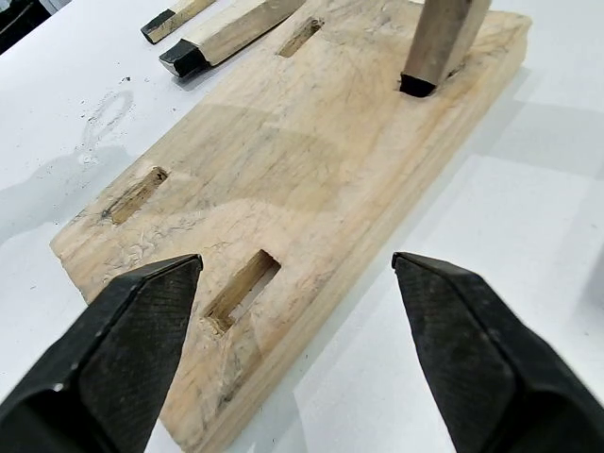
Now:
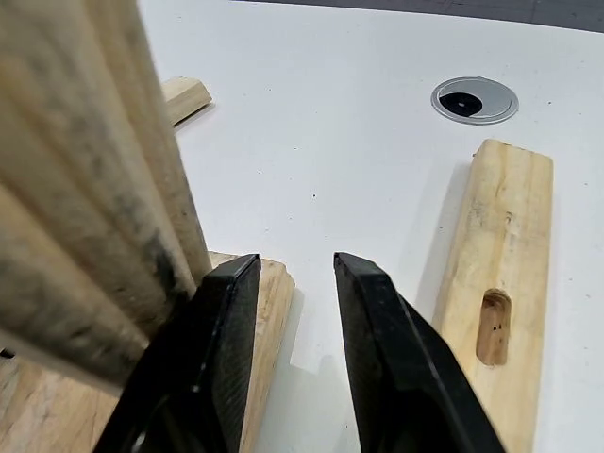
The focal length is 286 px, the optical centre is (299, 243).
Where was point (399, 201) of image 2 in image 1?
out of view
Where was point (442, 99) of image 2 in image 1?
out of view
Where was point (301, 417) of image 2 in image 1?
[542, 155]
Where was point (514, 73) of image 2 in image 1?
out of view
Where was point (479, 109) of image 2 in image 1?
out of view
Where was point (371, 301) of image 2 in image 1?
on the gripper
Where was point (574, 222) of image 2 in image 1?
out of view
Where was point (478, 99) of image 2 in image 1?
out of view
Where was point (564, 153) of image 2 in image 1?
out of view
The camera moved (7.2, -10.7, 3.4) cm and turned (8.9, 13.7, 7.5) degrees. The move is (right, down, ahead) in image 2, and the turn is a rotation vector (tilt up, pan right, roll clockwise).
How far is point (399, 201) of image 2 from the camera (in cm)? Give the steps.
Match in image 1: out of view, so can't triangulate
Estimated depth ≈ 18.3 cm
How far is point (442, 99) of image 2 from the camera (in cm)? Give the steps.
Match in image 1: out of view, so can't triangulate
Estimated depth ≈ 23.1 cm
